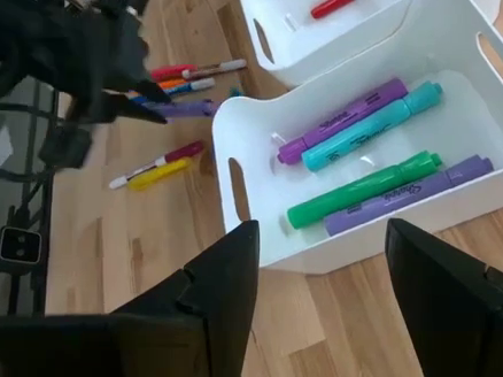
In the picture, would the purple marker seen at (393, 90) be moved right or left to get to the yellow marker seen at (140, 182)? Answer in JSON.
Answer: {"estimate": "left"}
In the camera frame, which vertical direction should the end effector take to reach the purple marker seen at (393, 90): down or up? Answer in JSON.
Answer: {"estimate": "up"}
Considering only the image's vertical axis, to reach the yellow marker seen at (140, 182), which way does the purple marker seen at (393, 90) need to move? Answer in JSON.
Answer: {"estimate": "down"}
